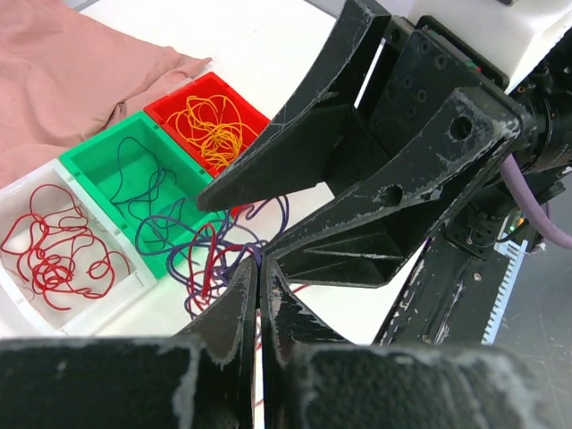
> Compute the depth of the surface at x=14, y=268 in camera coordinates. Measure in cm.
42.9 cm
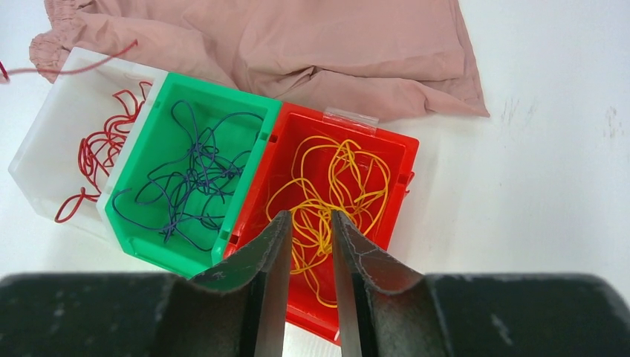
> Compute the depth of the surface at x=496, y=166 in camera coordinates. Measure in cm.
31.2 cm
